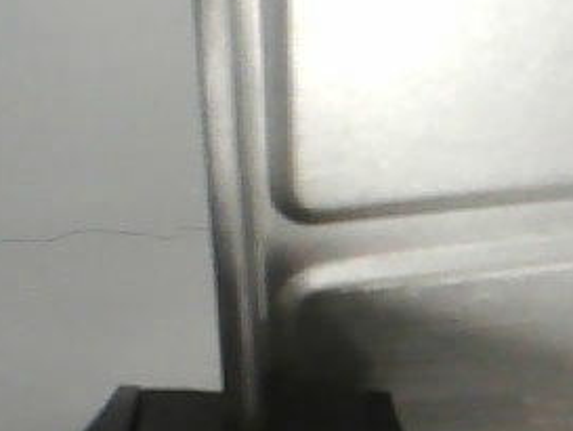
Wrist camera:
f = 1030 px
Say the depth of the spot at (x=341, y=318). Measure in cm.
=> 11.8 cm
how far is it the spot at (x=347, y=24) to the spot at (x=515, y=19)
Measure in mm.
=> 19 mm
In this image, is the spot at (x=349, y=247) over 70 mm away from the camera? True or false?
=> True
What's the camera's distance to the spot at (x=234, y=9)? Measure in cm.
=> 10.9 cm
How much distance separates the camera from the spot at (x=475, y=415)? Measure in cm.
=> 12.6 cm
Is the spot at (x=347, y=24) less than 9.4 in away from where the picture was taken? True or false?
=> True
